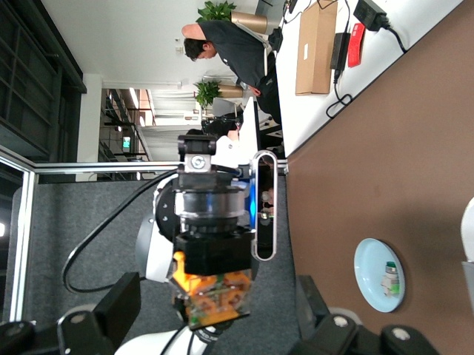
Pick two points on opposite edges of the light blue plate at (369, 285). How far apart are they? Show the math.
Physical size ≈ 18.1 cm
Opposite edges: (369, 238), (390, 311)
Size in pixels = sqrt((390 - 369)^2 + (311 - 238)^2) = 76 px
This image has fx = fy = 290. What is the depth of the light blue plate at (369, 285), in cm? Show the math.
Distance from the camera = focal length * physical size / size in pixels = 290 * 18.1 / 76 = 69.1 cm
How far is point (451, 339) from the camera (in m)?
0.55
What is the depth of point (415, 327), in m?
0.63
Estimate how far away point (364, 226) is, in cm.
81.1
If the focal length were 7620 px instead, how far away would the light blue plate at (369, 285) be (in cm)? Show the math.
Distance from the camera = focal length * physical size / size in pixels = 7620 * 18.1 / 76 = 1814.8 cm
